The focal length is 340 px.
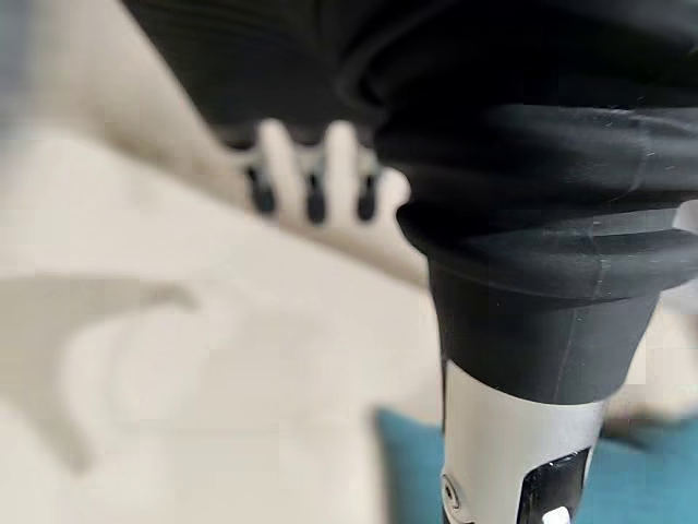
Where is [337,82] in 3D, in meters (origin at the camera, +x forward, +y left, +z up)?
(0.081, 0.005, 0.047)

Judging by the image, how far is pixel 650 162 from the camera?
0.065m

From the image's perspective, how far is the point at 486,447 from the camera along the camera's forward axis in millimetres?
110

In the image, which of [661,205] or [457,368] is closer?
[661,205]

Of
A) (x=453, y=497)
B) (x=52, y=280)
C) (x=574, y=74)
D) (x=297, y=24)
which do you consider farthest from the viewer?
(x=52, y=280)

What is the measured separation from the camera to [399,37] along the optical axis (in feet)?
0.226

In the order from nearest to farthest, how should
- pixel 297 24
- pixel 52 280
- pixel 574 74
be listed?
pixel 574 74 → pixel 297 24 → pixel 52 280

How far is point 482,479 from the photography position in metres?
0.116

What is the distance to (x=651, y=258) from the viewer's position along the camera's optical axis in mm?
75

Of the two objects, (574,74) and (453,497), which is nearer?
(574,74)

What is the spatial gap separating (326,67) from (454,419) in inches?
4.33

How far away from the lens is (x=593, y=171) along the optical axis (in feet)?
0.212

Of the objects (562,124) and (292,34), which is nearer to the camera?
(562,124)

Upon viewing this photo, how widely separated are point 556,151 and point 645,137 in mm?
17

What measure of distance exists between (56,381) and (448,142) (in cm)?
39.3

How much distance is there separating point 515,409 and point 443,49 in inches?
3.63

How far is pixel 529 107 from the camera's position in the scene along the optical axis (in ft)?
0.209

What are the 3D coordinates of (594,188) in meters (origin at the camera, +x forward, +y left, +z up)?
(0.067, -0.046, 0.018)

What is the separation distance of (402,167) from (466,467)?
10.2cm

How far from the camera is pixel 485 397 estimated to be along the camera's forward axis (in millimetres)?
101

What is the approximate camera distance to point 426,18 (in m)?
0.067

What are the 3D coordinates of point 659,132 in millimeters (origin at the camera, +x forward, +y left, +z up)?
(64, -57, 28)

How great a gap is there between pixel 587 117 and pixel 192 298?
391 mm
